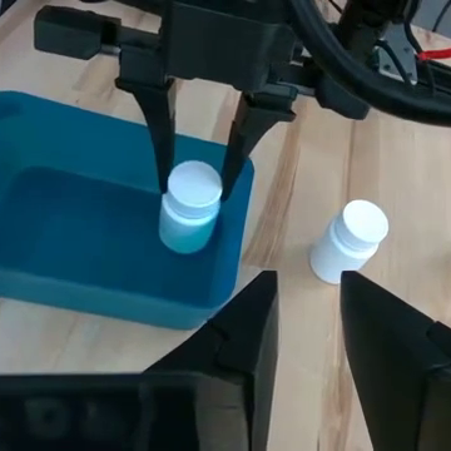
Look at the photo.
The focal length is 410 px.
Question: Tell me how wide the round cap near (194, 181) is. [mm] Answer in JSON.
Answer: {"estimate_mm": 34}

